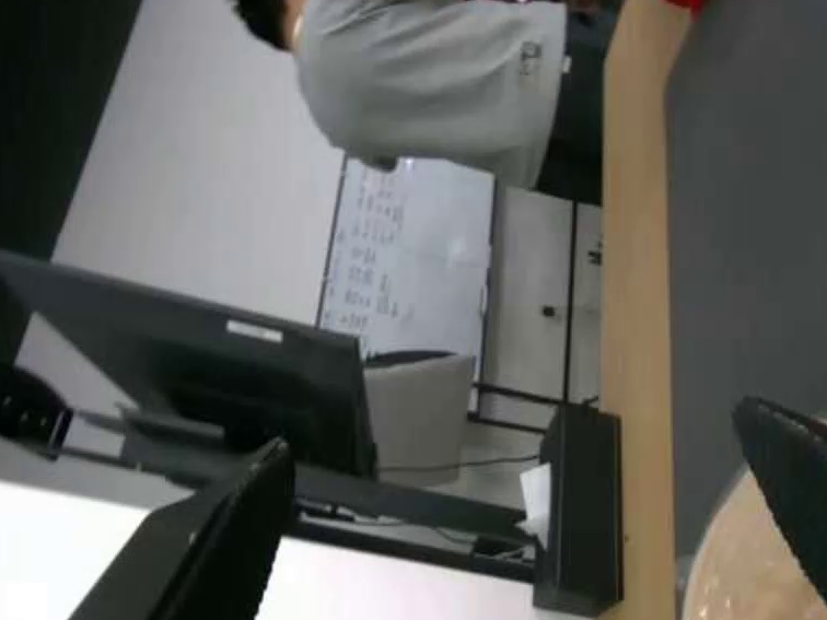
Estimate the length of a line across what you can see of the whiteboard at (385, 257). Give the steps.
Actual size ≈ 87.7 cm
Edges: (329, 249), (487, 273)
Size in the image = √((487 − 329)² + (273 − 249)²) = 160 px
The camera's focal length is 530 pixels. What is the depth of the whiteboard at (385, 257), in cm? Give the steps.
Depth = focal length × actual size ÷ size in the image = 530 × 87.7 ÷ 160 = 290.5 cm
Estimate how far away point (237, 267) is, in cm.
297.2
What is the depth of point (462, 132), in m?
1.295
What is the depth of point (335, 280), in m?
2.856
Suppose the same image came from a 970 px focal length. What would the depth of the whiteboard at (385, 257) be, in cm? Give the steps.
Depth = focal length × actual size ÷ size in the image = 970 × 87.7 ÷ 160 = 531.7 cm
